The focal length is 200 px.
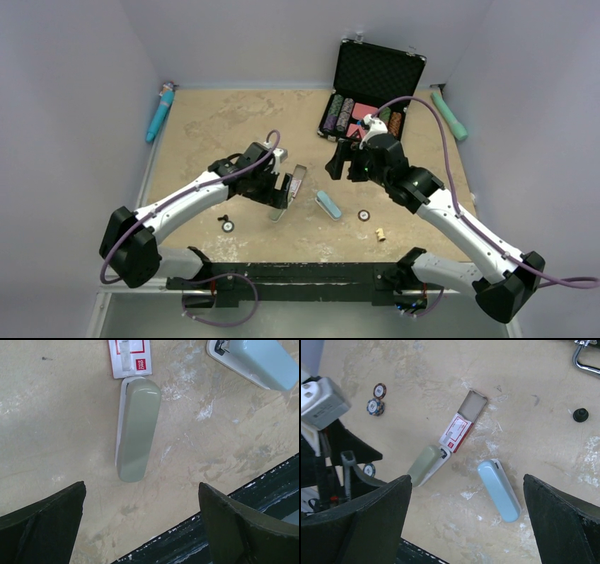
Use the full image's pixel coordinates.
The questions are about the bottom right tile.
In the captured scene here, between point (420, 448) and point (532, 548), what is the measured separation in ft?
0.93

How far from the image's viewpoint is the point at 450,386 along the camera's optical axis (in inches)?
16.16

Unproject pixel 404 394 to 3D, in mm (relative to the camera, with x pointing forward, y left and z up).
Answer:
(467, 102, 128)

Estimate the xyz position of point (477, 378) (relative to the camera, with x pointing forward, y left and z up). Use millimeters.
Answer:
(383, -52, 139)

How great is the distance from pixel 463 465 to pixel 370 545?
302mm

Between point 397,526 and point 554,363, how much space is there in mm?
340

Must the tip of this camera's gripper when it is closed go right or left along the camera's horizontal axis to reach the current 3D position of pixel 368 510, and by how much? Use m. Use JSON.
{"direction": "left", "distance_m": 0.046}

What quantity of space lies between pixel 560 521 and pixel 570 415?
0.902 ft

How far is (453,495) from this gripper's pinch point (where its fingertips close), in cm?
25.4

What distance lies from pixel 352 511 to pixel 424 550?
38.0 cm

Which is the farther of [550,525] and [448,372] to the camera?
[448,372]

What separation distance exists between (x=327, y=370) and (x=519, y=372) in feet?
1.80

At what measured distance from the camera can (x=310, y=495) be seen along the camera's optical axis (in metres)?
0.61

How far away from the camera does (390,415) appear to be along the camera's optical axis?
482mm

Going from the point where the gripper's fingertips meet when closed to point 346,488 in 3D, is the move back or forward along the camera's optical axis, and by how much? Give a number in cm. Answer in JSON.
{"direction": "forward", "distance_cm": 8.2}

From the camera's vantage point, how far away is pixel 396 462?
467 mm

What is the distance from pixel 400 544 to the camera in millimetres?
446

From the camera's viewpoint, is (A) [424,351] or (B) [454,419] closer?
(B) [454,419]

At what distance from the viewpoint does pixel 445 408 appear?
1.358 feet

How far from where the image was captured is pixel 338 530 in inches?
2.75

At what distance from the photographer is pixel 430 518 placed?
0.42 m

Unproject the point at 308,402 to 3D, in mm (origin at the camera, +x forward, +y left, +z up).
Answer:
(192, 127, 45)

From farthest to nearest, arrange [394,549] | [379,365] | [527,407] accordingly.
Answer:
[379,365], [527,407], [394,549]

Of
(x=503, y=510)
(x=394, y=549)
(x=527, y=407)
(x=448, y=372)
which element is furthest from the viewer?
(x=448, y=372)

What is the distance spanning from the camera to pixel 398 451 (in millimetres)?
466

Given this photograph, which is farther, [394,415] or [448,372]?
[394,415]

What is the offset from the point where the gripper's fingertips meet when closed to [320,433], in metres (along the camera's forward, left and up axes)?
(0.079, 0.148, 0.048)
